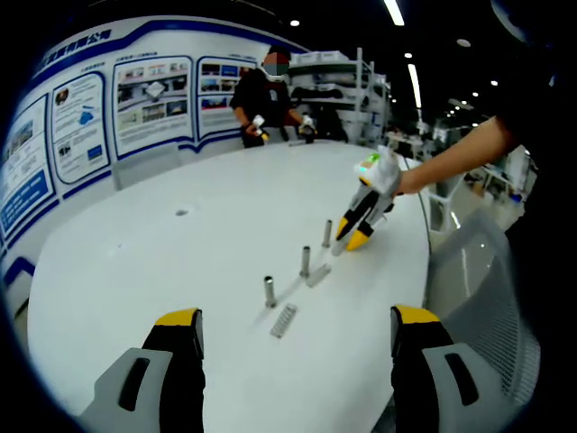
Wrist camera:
does the spot at pixel (195,180) exceed 350 mm in distance from the camera Yes
Let me know the depth of the spot at pixel (178,210). (in millimetres) Leave out the unit. 495
how far away is the spot at pixel (233,130) from the camera in this shot
(in millimetres) Leave out the unit. 2315
Relative to the spot at pixel (339,272), how far back does the spot at pixel (220,157) sit? (in millimetres) Leave out the unit. 745
Q: distance between the spot at pixel (178,210) and the spot at pixel (339,272)? (in millimetres) Leave out the unit. 474
